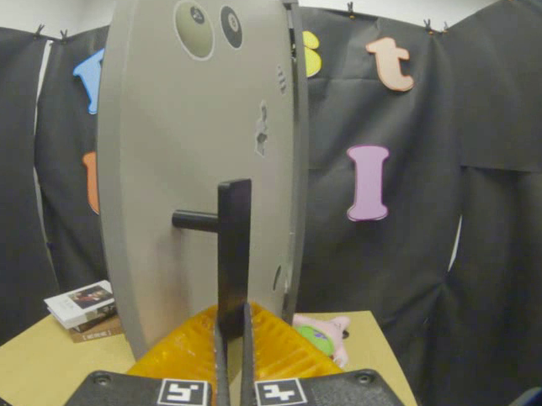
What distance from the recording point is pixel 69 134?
36.58 inches

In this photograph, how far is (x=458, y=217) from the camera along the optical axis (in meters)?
0.974

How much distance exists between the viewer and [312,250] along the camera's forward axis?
102.3cm

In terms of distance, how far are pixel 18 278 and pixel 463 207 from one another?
6.323 ft

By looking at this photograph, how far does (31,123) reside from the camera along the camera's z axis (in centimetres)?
86.5

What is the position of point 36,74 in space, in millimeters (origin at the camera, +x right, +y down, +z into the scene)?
(-1115, -758, 837)

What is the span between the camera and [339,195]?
979 mm

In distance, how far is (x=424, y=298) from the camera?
1.055 meters

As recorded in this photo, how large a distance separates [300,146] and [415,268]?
36.77 inches

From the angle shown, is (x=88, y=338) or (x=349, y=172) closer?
(x=88, y=338)

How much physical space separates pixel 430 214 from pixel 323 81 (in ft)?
2.354

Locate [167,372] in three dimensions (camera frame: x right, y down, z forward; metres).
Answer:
(-0.034, 0.070, 0.075)

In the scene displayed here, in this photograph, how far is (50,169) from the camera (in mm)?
924

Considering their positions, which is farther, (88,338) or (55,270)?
(55,270)

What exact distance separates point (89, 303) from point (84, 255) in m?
0.422

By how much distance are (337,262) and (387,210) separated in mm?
300

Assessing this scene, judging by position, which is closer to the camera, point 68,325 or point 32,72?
point 68,325

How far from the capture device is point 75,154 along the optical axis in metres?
0.936

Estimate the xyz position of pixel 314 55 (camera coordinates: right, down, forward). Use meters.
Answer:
(0.188, -0.644, 0.906)

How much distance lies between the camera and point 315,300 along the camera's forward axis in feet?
3.502

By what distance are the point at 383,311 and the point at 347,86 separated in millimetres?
1080
